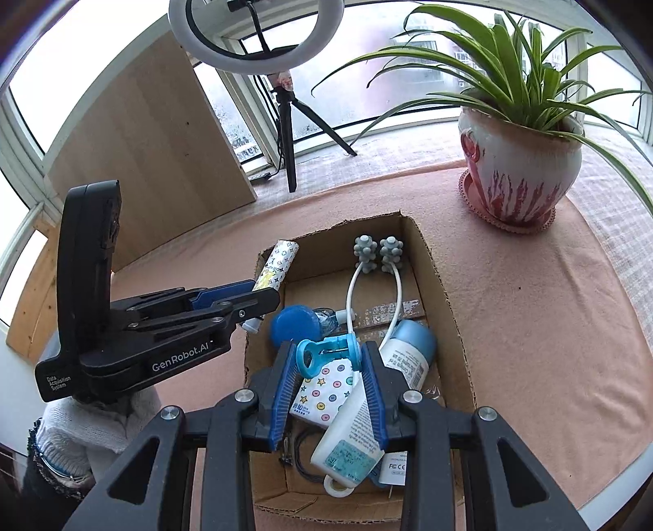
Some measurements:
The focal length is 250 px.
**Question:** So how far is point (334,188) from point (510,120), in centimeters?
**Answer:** ~29.3 centimeters

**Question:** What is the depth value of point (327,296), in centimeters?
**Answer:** 28.6 centimeters from the camera.

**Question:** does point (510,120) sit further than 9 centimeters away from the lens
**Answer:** yes

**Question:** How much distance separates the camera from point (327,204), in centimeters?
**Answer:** About 38.4 centimeters.

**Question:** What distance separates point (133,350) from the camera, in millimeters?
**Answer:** It's roughly 88 millimeters from the lens.

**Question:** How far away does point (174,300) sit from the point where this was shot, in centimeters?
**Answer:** 16.7 centimeters.

